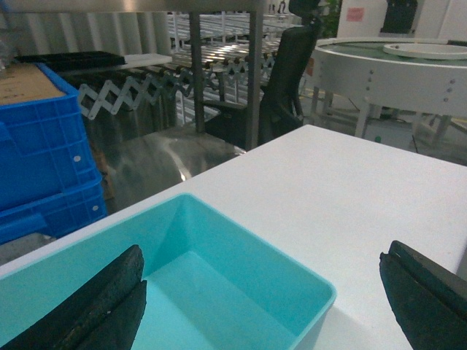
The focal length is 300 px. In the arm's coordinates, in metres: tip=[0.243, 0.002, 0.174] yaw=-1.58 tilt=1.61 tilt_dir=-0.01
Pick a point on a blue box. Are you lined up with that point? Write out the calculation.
Blue box: at (241, 241)
Spot straight below the gripper: below the image
Error right in the image ≈ -0.006 m
Error up in the image ≈ 0.192 m
Image right, in the arm's axes = (cos(yaw), sin(yaw)) = (cos(-1.58), sin(-1.58)) = (-0.009, -1.000)
Image up, in the arm's axes = (-sin(yaw), cos(yaw)) = (1.000, -0.009)
Move = error right × image right + error up × image up = -0.006 × (-0.009, -1.000) + 0.192 × (1.000, -0.009) = (0.192, 0.004) m
Goal = tip + move = (0.243, 0.002) + (0.192, 0.004) = (0.435, 0.006) m
Distance to move = √(0.192² + 0.004²) = 0.192 m
Lined up (within 0.02 m)? 0.192 ≥ 0.02, so no
